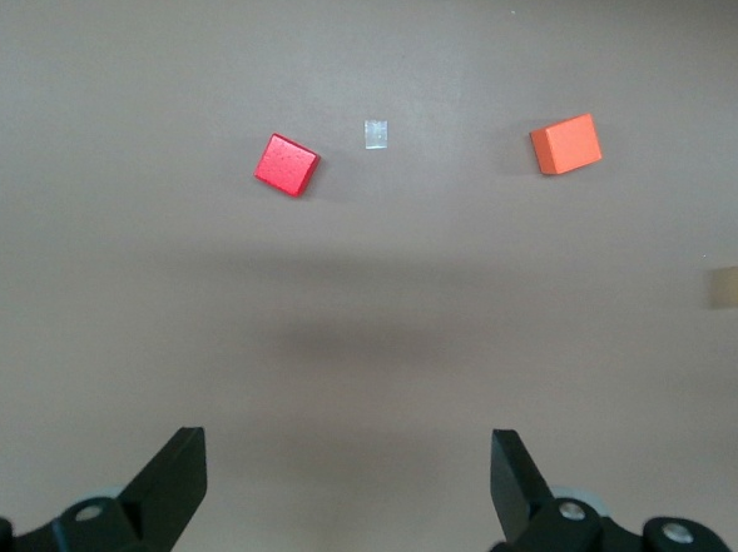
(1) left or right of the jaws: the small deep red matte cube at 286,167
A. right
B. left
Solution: B
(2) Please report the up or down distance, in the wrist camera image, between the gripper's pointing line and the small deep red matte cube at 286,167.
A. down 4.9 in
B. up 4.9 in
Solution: B
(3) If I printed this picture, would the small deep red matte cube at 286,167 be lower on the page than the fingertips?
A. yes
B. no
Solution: B
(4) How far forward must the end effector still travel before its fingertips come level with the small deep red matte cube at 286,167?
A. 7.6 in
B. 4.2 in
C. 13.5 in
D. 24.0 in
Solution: C
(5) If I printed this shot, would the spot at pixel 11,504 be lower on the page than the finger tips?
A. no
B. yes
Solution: B
